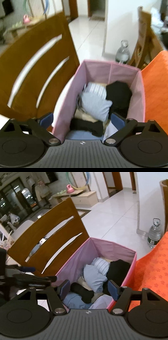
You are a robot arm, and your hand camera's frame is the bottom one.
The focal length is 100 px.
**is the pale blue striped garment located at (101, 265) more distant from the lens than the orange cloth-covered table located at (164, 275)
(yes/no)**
Yes.

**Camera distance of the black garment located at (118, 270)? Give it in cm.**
45.7 cm.

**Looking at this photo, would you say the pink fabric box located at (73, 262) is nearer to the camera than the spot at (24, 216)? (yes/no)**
Yes.

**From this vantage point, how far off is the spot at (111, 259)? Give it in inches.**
21.2 in.

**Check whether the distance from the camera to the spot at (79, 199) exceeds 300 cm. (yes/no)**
No.

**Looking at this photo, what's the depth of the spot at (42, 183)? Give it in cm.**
257.0 cm.

